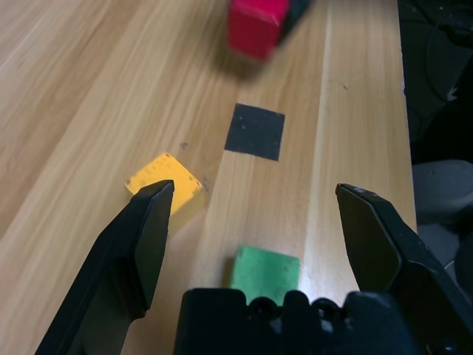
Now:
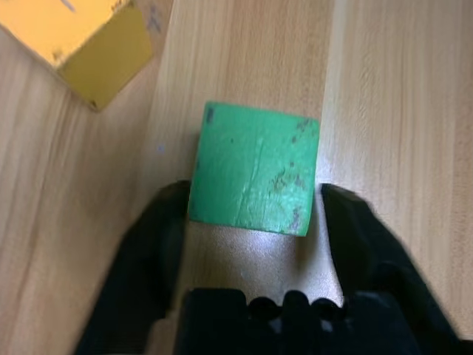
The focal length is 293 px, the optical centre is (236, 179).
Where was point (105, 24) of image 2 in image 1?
[187, 200]
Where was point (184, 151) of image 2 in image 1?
[218, 268]
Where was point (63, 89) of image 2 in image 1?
hidden
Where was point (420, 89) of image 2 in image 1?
hidden
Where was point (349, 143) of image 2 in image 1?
[322, 268]
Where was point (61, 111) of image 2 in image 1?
hidden
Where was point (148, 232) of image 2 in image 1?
on the gripper
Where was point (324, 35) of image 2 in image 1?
[306, 199]
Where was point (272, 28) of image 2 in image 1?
[274, 193]
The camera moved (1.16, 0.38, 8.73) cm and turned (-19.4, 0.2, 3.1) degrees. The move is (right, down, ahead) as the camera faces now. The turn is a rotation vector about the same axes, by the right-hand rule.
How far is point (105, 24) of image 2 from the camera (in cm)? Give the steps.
Same point in image 1: (187, 200)
Lens distortion: small
Without the rotation = (187, 200) rotated by (19.4, -0.2, -3.1) degrees = (183, 102)
Parallax in x = 183 - 105 = 78 px
Pixels from centre = 183 - 236 = -53 px
Depth = (focal length * move right - pixels from centre * move ahead) / parallax = (293 * 1.16 - (-53) * 8.73) / 78 = (339.88 - (-462.69)) / 78 = 802.57 / 78 = 10.3 cm
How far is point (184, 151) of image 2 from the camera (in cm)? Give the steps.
Same point in image 1: (218, 268)
Lens distortion: small
Without the rotation = (218, 268) rotated by (19.4, -0.2, -3.1) degrees = (220, 167)
Parallax in x = 220 - 184 = 36 px
Pixels from centre = 220 - 236 = -16 px
Depth = (focal length * move right - pixels from centre * move ahead) / parallax = (293 * 1.16 - (-16) * 8.73) / 36 = (339.88 - (-139.68)) / 36 = 479.56 / 36 = 13.3 cm
